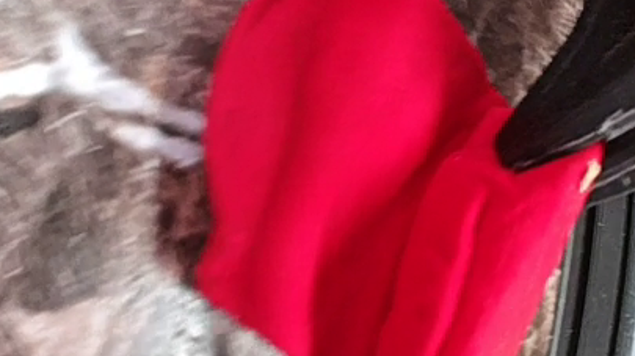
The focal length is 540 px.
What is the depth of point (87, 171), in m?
0.074
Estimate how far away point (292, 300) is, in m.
0.090
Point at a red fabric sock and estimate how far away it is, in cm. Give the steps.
Location: (378, 247)
Opposite edges: (223, 46), (525, 332)
Size in pixels = sqrt((525 - 223)^2 + (332 - 46)^2) = 416 px
Physical size ≈ 7.2 cm
Distance = focal length * physical size / size in pixels = 540 * 7.2 / 416 = 9.3 cm
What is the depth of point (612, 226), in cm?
17.1
